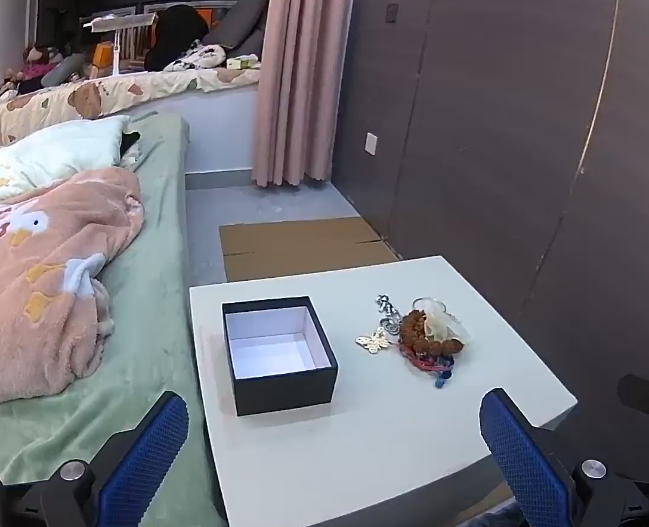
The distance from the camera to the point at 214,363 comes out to forty-one centimetres.
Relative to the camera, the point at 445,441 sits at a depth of thirty-four centimetres.
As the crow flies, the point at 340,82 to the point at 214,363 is one hundred seventy-eight centimetres.
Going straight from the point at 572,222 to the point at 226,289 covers seventy-six centimetres.
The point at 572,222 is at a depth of seventy-one centimetres.
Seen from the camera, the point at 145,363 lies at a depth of thirty-nine centimetres.
